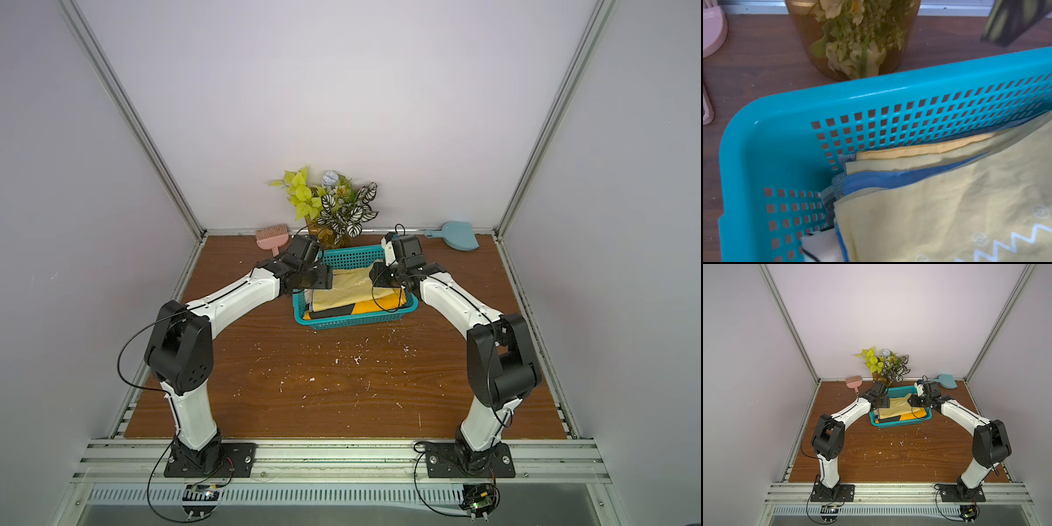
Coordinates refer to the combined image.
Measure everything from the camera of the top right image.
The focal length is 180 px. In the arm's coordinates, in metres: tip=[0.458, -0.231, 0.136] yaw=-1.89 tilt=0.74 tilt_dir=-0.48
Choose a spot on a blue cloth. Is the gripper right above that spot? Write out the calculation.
Blue cloth: at (892, 177)
Where the gripper would land: (874, 241)
Gap right in the picture ≈ 0.018 m
Gap up in the picture ≈ 0.052 m
Picture right, in the arm's axes = (cos(yaw), sin(yaw)) = (cos(-1.89), sin(-1.89)) = (-0.314, -0.949)
Picture up, in the arm's axes = (-sin(yaw), cos(yaw)) = (0.949, -0.314)
Move = gap right · picture right + gap up · picture up = 0.018 · (-0.314, -0.949) + 0.052 · (0.949, -0.314) = (0.044, -0.033) m
Goal = tip + move = (0.458, -0.231) + (0.044, -0.033) = (0.502, -0.264) m
Length of the move = √(0.044² + (-0.033)²) = 0.055 m
Lined up (within 0.02 m)? 0.055 ≥ 0.02, so no
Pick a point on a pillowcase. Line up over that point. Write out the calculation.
Pillowcase: at (989, 214)
Where the gripper would land: (874, 241)
Gap right in the picture ≈ 0.104 m
Gap up in the picture ≈ 0.020 m
Picture right, in the arm's axes = (cos(yaw), sin(yaw)) = (cos(-1.89), sin(-1.89)) = (-0.314, -0.949)
Picture up, in the arm's axes = (-sin(yaw), cos(yaw)) = (0.949, -0.314)
Move = gap right · picture right + gap up · picture up = 0.104 · (-0.314, -0.949) + 0.020 · (0.949, -0.314) = (-0.014, -0.105) m
Goal = tip + move = (0.458, -0.231) + (-0.014, -0.105) = (0.444, -0.336) m
Length of the move = √((-0.014)² + (-0.105)²) = 0.106 m
Lined up before the move (within 0.02 m)? 0.106 ≥ 0.02, so no
